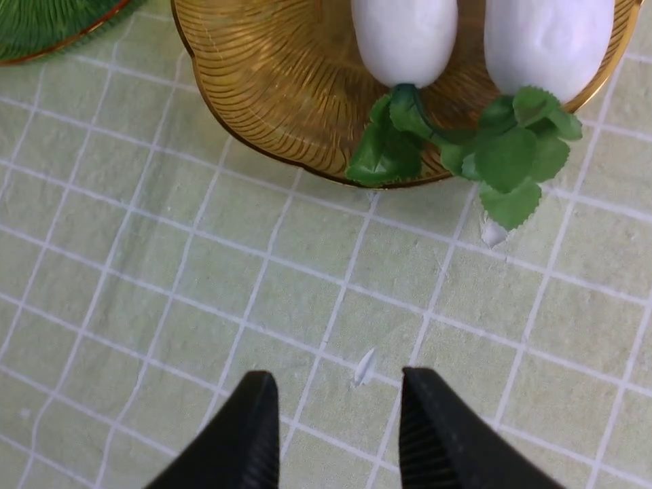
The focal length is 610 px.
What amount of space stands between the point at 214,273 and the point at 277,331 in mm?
52

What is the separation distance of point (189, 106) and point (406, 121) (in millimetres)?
148

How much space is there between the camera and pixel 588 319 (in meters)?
0.305

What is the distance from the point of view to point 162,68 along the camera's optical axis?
1.284 ft

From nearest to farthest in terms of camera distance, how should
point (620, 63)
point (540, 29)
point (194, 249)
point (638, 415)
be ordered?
point (540, 29)
point (638, 415)
point (620, 63)
point (194, 249)

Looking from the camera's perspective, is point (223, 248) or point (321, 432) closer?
point (321, 432)

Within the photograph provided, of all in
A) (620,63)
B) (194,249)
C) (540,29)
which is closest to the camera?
(540,29)

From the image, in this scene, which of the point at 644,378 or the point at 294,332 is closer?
the point at 644,378

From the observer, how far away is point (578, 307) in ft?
1.006

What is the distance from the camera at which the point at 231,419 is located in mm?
95

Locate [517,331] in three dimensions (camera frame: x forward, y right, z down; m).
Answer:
(0.312, 0.097, 0.044)

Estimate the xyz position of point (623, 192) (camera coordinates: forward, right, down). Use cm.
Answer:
(31.1, 14.8, -2.6)

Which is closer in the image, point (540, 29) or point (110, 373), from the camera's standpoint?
point (540, 29)

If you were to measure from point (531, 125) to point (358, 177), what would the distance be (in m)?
0.084

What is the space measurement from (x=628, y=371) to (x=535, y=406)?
46 millimetres

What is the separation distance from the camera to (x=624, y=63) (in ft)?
1.059

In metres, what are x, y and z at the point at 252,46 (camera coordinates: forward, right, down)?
(0.374, -0.045, -0.120)

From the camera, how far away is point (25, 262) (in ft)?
1.296

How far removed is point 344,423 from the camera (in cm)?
32.5

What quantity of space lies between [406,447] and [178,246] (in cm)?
28.3

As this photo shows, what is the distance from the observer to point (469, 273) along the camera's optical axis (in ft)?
1.057

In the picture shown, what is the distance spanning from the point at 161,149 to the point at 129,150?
0.023m

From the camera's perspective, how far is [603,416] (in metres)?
0.295
